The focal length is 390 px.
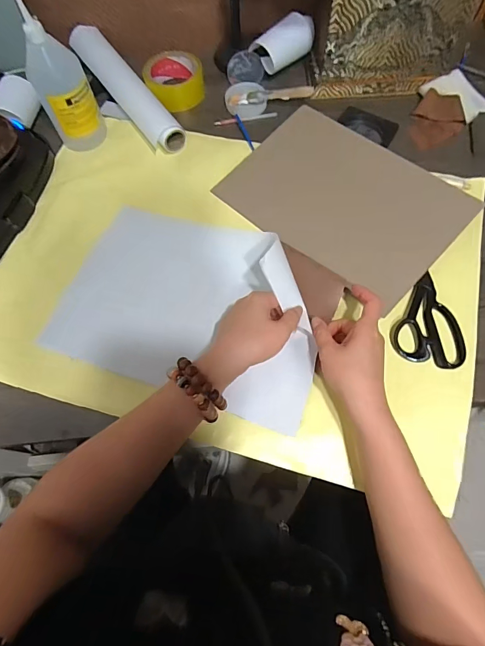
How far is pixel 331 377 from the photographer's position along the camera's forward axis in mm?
413

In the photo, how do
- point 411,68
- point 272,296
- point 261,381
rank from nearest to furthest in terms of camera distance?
point 272,296 < point 261,381 < point 411,68

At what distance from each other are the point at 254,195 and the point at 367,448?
1.281 feet

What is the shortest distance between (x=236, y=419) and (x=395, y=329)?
22.8cm

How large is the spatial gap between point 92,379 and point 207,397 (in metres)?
0.190

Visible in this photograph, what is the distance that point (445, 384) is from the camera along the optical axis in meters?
0.461

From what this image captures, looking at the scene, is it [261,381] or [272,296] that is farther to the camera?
[261,381]

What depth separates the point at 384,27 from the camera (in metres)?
0.570

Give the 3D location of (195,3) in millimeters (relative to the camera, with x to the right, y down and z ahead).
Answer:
(-83, -567, 685)

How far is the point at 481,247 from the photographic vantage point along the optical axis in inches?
21.12

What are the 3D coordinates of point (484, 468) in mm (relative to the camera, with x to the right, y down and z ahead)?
(680, 411, 1093)

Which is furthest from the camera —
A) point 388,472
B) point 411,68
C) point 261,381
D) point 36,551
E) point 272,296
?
point 411,68

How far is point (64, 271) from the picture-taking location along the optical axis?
573 millimetres

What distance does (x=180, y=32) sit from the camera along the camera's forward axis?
2.343 feet

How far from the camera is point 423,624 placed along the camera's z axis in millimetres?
340

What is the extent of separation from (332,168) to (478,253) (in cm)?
23.7

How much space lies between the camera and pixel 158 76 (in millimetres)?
656

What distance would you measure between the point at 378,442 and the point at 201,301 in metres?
0.279

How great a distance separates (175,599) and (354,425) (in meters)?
0.230

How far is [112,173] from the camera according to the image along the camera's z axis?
616 millimetres

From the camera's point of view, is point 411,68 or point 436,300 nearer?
point 436,300

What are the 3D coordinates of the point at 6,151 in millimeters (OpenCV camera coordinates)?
(-329, -239, 539)

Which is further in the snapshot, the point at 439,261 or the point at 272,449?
the point at 439,261
